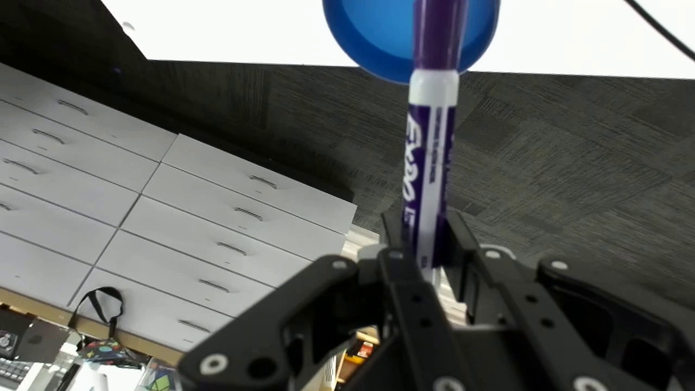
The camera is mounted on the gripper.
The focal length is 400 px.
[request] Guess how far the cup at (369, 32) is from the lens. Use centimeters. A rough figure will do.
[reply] 19 centimetres
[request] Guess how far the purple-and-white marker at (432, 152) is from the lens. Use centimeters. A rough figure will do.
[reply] 14 centimetres
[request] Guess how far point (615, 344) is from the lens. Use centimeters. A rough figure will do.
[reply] 10 centimetres
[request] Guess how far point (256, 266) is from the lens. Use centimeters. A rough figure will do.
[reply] 145 centimetres
